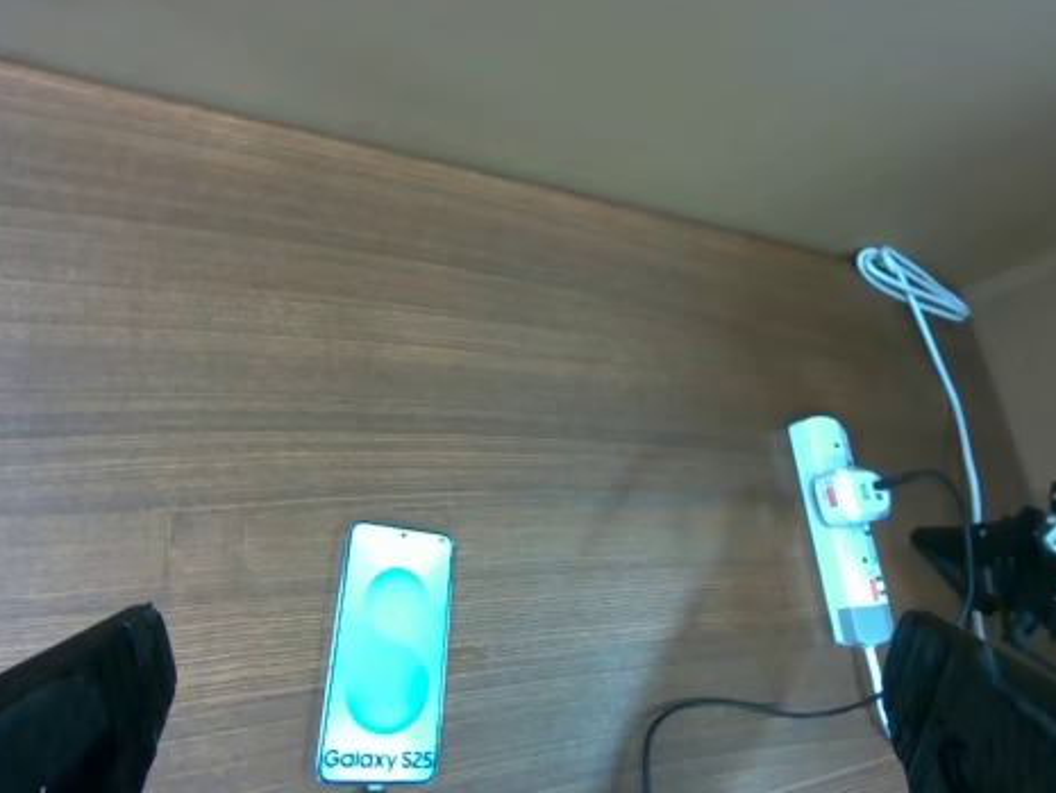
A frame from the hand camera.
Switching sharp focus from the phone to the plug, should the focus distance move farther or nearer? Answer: farther
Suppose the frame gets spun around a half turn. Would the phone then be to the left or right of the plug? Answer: right
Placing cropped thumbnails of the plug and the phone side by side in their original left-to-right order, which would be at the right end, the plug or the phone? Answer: the plug
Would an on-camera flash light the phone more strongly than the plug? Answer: yes
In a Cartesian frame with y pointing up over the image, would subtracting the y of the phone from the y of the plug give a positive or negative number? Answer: positive
